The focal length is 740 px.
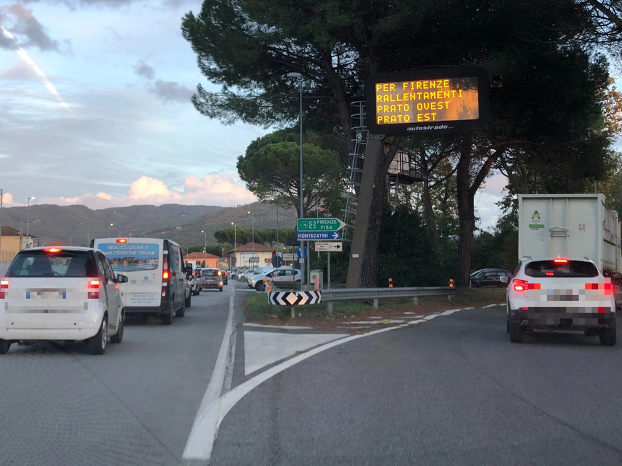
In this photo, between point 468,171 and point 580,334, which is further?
point 468,171

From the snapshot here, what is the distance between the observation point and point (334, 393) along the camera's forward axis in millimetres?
8293

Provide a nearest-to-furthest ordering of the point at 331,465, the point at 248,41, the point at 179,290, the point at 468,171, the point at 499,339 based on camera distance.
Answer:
1. the point at 331,465
2. the point at 499,339
3. the point at 179,290
4. the point at 248,41
5. the point at 468,171

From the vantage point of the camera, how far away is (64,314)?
1111 cm

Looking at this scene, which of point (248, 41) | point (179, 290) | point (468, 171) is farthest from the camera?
point (468, 171)

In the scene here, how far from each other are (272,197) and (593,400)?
5063 cm

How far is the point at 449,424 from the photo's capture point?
21.9ft

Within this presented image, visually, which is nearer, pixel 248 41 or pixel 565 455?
pixel 565 455

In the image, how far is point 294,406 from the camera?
757 centimetres

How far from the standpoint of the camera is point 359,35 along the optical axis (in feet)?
76.1

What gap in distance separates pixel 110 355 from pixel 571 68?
61.1ft

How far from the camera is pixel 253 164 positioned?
53.8 meters

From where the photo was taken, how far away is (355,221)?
83.0 ft

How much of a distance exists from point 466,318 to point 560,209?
4.09 metres

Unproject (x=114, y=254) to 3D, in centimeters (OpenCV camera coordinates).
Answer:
(-460, 49, 1757)

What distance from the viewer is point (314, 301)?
18480 mm

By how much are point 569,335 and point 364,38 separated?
1197cm

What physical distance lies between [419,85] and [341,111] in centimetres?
524

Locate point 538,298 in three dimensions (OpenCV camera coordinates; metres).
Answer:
(4.03, 1.16, 12.98)

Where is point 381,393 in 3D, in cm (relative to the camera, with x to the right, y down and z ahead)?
(80, 180, 831)

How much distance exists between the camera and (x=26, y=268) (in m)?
11.2

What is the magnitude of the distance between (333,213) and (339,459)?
48152 mm

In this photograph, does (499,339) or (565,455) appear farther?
(499,339)
